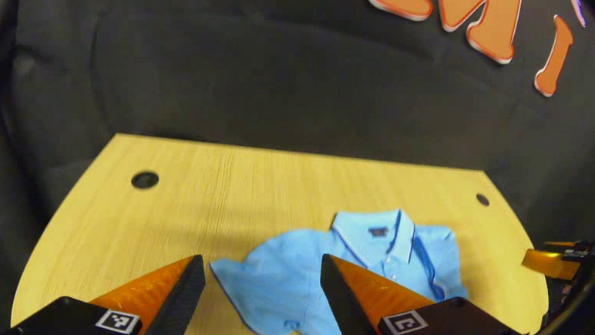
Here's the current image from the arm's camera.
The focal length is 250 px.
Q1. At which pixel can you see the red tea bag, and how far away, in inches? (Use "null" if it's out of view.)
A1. null

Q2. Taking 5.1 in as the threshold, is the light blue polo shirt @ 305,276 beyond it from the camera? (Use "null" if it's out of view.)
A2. Yes

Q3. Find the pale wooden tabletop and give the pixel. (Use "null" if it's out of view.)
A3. 203,196

